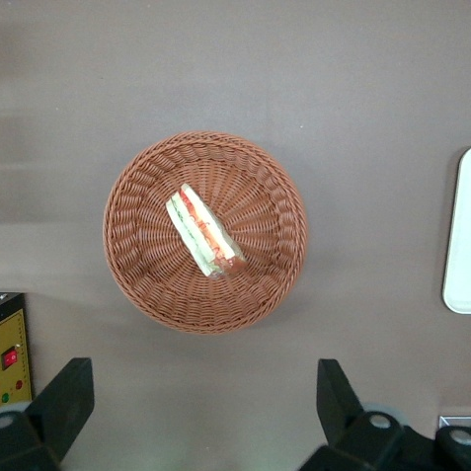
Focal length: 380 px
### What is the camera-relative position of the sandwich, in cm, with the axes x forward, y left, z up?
49.8, 4.1, 1.1

